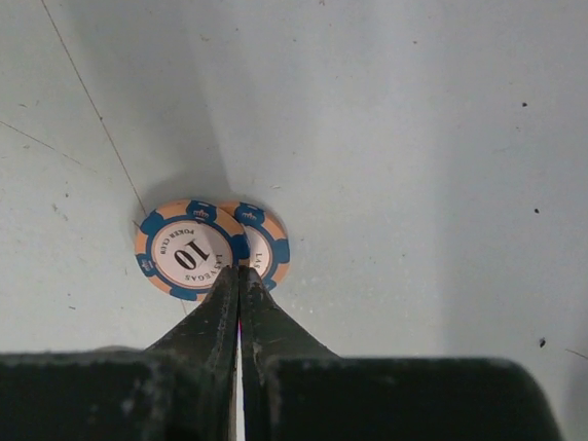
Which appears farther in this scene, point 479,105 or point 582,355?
point 582,355

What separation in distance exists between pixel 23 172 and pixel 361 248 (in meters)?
0.12

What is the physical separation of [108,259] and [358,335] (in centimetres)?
10.0

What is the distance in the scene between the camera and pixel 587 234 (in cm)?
15.6

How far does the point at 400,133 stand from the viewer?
13.6 centimetres

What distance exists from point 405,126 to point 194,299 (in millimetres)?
91

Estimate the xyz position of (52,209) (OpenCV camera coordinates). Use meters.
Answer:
(-0.083, -0.004, 0.144)

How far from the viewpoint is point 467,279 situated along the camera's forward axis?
164mm

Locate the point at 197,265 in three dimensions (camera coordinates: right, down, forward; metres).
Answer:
(-0.033, 0.016, 0.150)

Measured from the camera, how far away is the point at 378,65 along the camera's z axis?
0.13 meters

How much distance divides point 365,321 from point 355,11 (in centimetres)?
10.8

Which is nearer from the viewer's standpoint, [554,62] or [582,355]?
[554,62]

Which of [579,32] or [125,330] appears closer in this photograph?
[579,32]

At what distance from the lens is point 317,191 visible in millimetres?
145

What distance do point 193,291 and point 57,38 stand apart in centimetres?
9.1

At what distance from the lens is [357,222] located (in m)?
0.15

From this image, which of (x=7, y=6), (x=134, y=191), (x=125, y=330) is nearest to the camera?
(x=7, y=6)

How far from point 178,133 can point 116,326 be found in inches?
3.43

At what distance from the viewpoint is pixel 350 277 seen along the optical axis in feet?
0.53

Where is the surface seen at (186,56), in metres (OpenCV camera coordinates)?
(-0.030, -0.046, 0.122)

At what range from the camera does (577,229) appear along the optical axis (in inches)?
6.11

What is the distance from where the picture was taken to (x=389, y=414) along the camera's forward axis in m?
0.03

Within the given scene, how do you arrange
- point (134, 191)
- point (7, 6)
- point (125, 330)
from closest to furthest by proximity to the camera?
1. point (7, 6)
2. point (134, 191)
3. point (125, 330)
